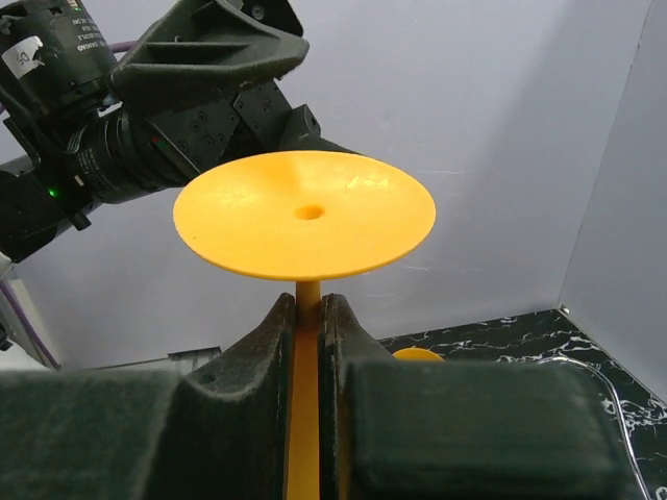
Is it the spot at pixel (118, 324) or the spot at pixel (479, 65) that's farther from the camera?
the spot at pixel (118, 324)

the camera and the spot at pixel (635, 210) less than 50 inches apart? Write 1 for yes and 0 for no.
1

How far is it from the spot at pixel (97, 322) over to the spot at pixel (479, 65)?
29.8 inches

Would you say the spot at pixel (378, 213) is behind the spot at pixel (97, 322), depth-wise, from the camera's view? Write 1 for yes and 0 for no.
0

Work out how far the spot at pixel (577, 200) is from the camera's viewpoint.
30.9 inches

